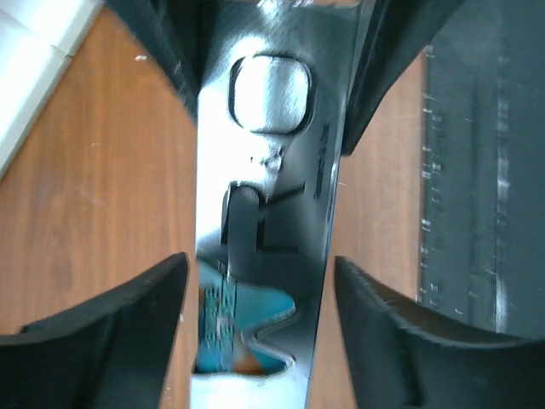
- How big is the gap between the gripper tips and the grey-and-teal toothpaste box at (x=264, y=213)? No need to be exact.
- 0.05m.
